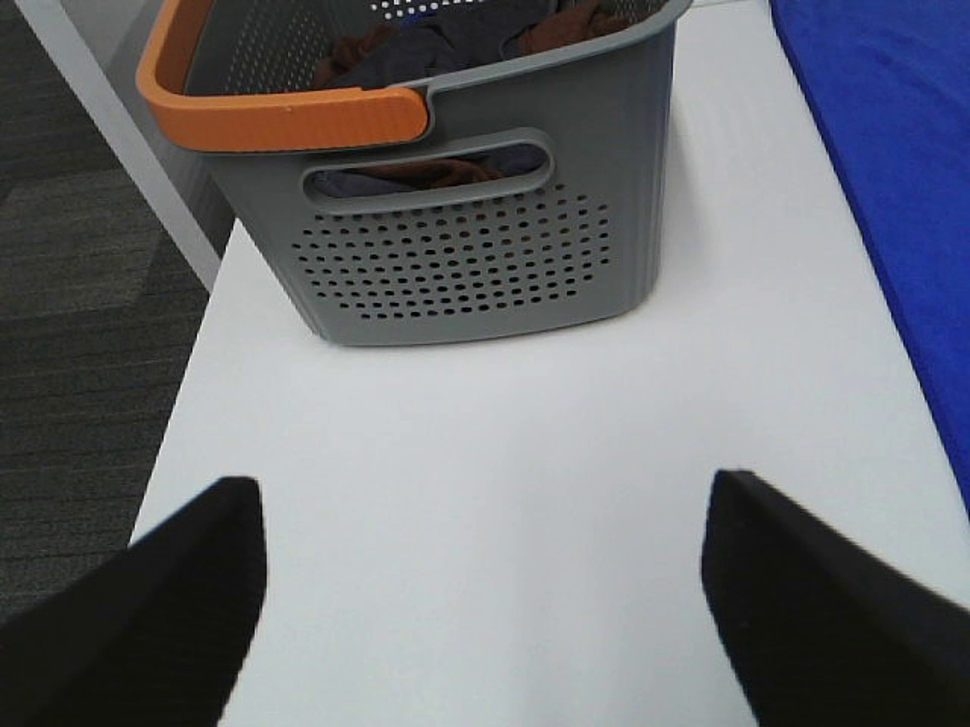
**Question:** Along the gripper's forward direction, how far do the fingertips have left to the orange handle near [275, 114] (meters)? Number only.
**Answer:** 0.233

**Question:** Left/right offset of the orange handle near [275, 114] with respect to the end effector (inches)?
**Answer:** left: 3.4

